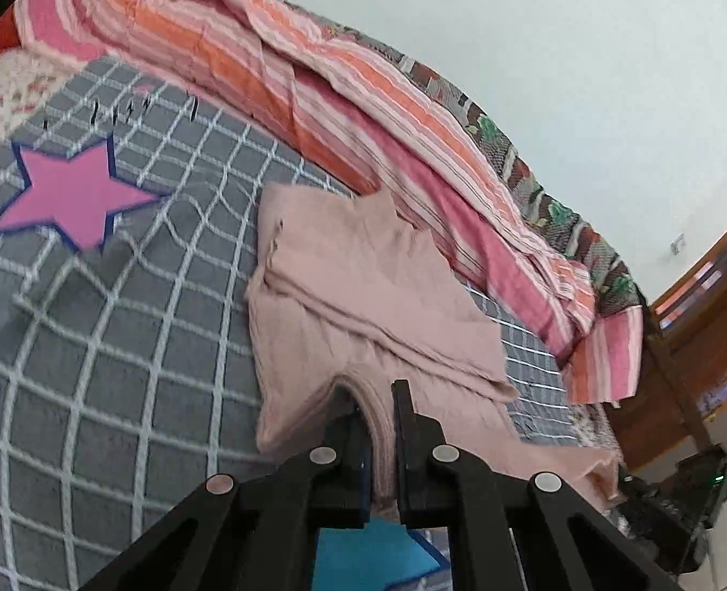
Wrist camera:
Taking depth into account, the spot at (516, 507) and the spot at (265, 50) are 547 millimeters apart.
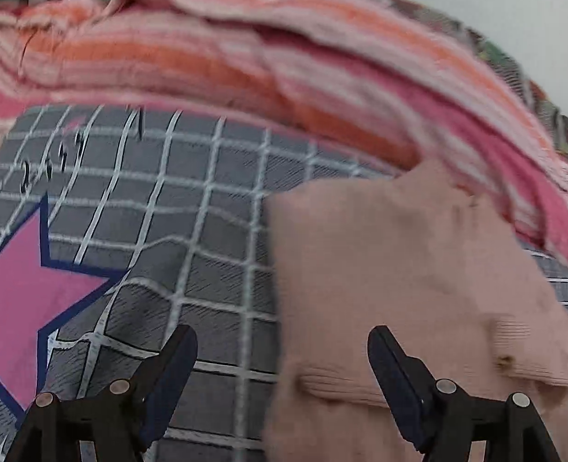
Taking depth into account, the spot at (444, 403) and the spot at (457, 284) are 183 millimeters apart.
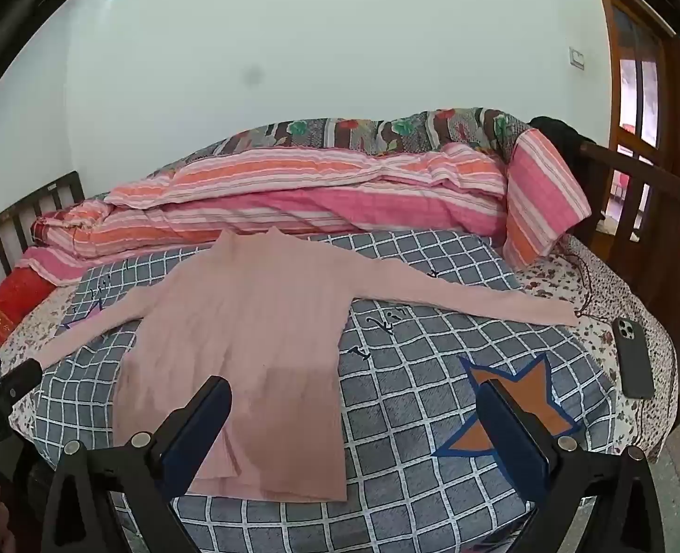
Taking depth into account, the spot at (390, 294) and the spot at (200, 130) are 835 millimeters apart.
